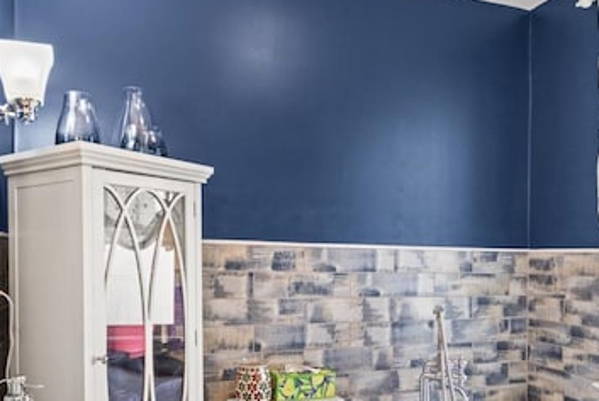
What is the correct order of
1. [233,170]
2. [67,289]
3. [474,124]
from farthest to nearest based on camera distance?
[474,124]
[233,170]
[67,289]

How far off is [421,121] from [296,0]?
74 cm

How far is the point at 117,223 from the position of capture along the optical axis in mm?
1659

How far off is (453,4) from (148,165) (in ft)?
5.48

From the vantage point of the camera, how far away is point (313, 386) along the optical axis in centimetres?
205

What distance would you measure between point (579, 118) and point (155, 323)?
1.95 m

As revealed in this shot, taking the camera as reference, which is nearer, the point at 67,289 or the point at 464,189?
the point at 67,289

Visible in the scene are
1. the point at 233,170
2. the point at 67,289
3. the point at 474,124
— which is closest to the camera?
the point at 67,289

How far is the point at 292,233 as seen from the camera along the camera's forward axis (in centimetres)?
226

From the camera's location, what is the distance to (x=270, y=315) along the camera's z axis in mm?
2170

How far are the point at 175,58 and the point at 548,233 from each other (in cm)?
179

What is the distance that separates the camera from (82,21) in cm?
209

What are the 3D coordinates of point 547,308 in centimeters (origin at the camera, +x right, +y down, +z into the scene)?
(115, 50, 247)

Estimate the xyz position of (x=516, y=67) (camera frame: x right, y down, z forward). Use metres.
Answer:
(1.05, -0.63, 2.70)

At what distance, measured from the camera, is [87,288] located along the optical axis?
1.55 m

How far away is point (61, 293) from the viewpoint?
1593mm

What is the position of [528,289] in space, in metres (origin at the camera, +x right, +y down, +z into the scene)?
(1.11, 0.43, 2.58)

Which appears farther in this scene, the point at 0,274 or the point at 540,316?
the point at 540,316

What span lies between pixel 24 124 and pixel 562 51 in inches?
88.2

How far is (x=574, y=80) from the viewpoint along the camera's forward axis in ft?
8.03

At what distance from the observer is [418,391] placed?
2344 mm

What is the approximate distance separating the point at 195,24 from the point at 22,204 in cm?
96
